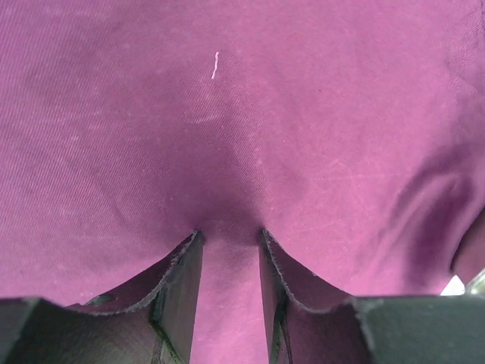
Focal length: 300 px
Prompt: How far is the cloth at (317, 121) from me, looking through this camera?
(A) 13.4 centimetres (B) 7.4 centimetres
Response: A

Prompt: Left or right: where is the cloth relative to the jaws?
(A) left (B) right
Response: B

